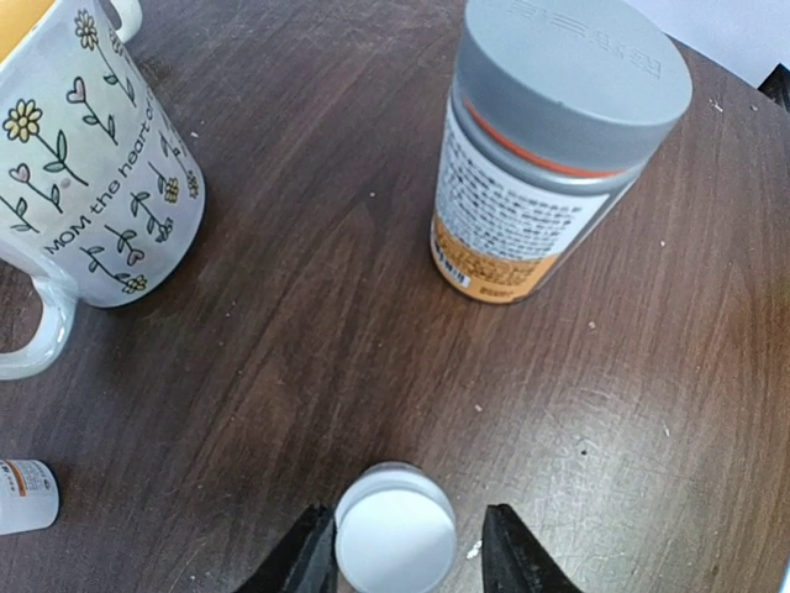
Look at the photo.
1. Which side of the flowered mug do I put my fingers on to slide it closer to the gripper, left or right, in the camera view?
left
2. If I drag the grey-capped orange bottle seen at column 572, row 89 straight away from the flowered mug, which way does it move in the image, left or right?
right
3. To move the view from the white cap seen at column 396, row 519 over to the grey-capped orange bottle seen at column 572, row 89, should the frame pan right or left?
right
